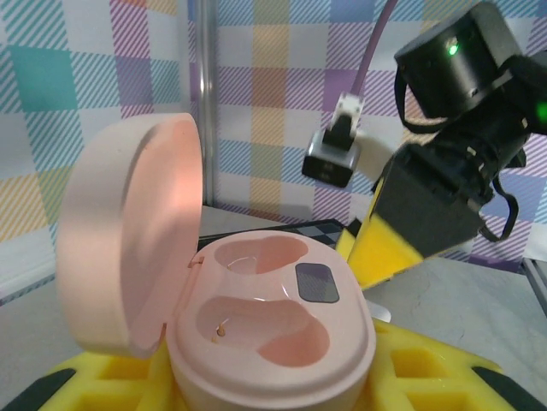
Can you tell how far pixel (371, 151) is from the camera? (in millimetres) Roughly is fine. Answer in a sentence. It's 259 mm away.
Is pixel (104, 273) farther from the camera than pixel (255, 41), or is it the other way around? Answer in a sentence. Pixel (255, 41) is the farther one.
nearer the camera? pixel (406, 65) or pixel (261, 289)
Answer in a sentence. Pixel (261, 289) is the nearer one.
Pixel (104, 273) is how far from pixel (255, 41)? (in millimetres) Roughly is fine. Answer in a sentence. The distance is about 814 mm.
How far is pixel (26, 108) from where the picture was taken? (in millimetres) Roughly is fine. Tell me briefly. Estimated at 479 mm.
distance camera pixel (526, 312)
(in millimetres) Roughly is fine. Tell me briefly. 497 mm from the camera.
